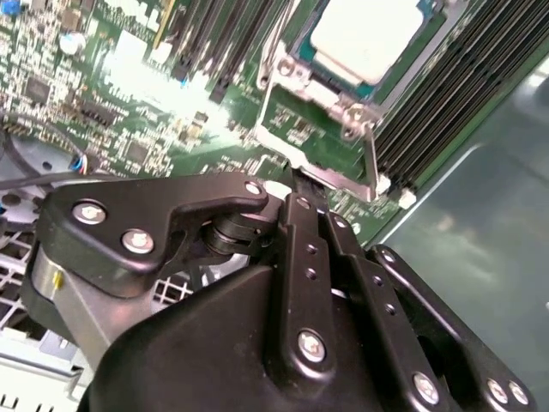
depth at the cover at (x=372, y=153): 19.4 centimetres
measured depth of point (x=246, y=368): 6.0 centimetres
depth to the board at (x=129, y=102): 18.5 centimetres
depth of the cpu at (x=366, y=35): 16.2 centimetres
